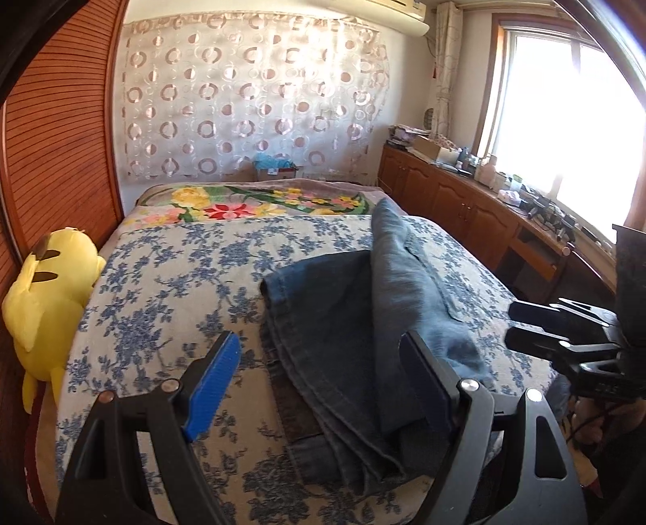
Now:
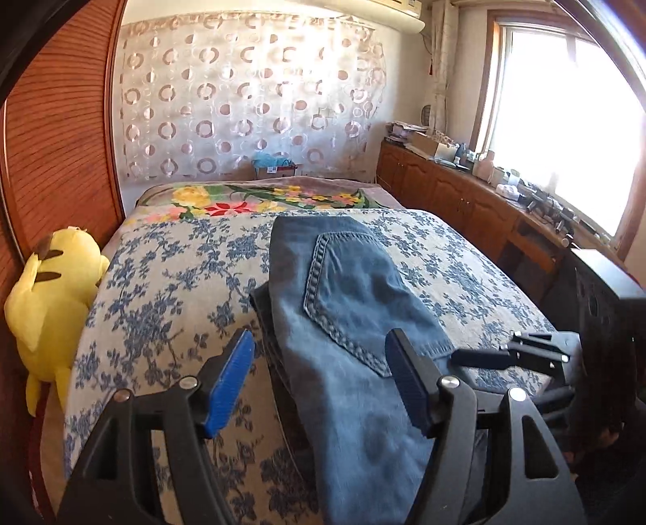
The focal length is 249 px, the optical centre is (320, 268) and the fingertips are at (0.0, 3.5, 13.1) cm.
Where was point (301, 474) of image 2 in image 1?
[284, 487]
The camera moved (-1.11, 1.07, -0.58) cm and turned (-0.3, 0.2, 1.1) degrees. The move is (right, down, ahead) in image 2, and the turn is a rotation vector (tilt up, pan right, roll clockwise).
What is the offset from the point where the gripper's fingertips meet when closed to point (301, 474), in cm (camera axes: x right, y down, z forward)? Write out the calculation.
In image 1: (284, 487)
Lens distortion: too large to triangulate
Estimated depth ≈ 13.0 cm
Right of the camera ≈ -1.3 cm
Down from the camera ≈ 14.5 cm
From the fingertips = (right, down, depth) - fingertips = (-1.3, 14.5, 13.0) - (0.0, 3.5, 13.1) = (-1.3, 11.0, -0.1) cm
Between the fingers? no
